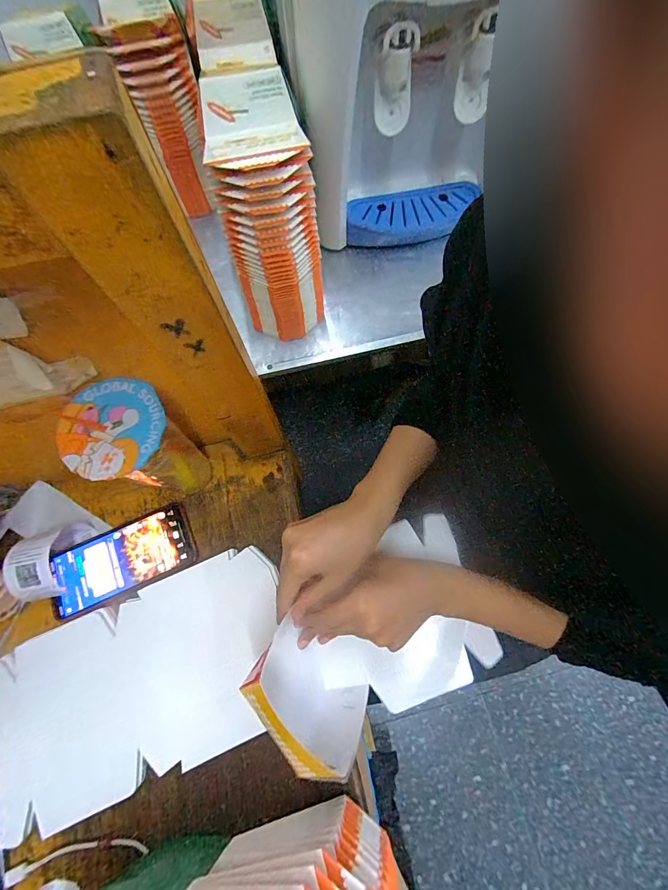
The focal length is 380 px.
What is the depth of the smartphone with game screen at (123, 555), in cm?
44.6
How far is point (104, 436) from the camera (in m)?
0.315
